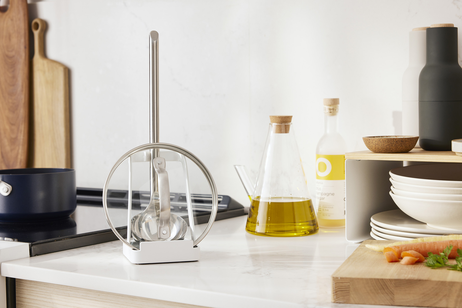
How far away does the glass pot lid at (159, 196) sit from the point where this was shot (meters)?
1.04

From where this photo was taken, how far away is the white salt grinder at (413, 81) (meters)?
1.23

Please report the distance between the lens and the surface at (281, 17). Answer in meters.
1.42

